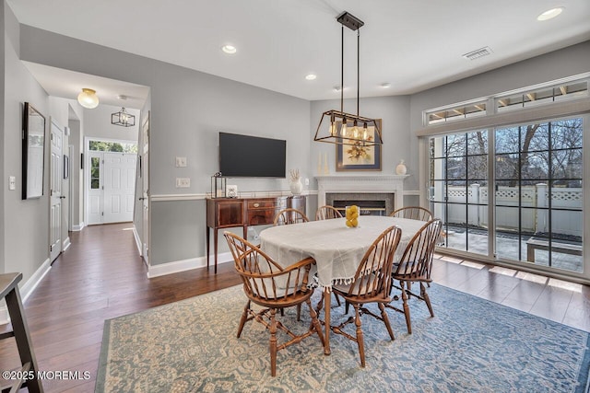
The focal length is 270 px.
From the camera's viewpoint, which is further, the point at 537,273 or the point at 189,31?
the point at 537,273

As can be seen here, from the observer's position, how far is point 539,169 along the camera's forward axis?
341 centimetres

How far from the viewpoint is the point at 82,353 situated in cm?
184

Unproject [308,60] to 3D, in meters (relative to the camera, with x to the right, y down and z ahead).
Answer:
(0.17, -1.70, 3.36)

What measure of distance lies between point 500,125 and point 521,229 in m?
1.43

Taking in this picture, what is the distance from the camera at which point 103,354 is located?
1817 millimetres

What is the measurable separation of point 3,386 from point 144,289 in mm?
1426

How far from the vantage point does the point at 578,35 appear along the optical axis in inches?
110

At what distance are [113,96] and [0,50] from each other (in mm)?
1445

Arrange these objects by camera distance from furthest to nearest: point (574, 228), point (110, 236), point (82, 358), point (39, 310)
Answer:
1. point (110, 236)
2. point (574, 228)
3. point (39, 310)
4. point (82, 358)

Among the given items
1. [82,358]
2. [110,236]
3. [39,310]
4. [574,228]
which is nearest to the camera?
[82,358]

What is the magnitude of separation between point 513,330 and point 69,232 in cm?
789

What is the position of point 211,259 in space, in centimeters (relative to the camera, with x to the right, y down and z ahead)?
(-120, 90, 386)

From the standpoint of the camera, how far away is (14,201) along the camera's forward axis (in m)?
2.47

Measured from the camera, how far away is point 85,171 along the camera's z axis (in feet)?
23.4

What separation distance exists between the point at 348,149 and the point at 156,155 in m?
3.07

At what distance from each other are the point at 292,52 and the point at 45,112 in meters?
3.26

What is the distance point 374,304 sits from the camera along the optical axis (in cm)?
258

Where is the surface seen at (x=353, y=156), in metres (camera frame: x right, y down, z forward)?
(1.05, -0.73, 4.82)

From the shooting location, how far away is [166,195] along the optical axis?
3.43 metres

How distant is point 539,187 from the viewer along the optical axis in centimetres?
341

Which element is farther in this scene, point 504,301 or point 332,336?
point 504,301

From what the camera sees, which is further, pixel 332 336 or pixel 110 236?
pixel 110 236
